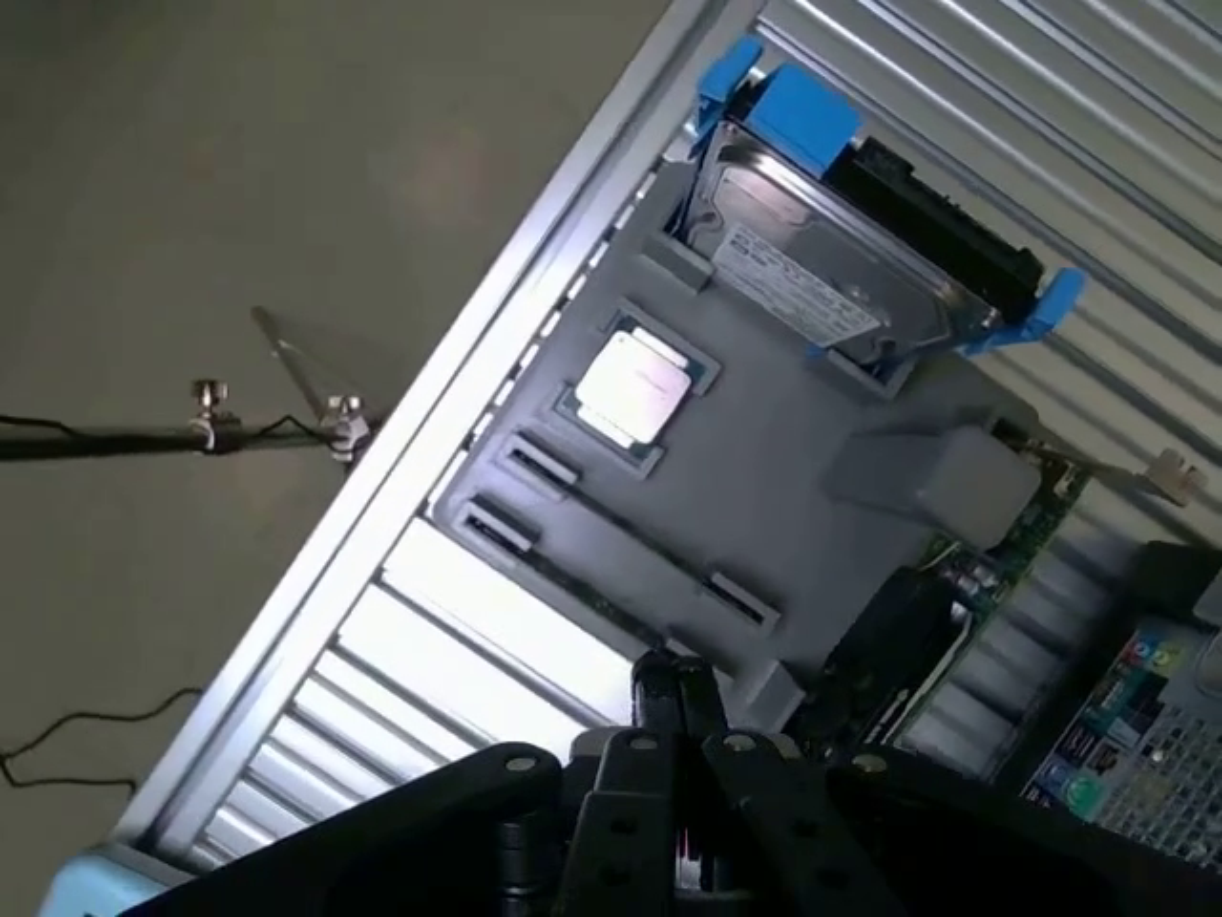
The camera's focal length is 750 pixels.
gripper opening for the small square silver processor chip (centimeters)	4
lens-to-small square silver processor chip distance (centimeters)	34
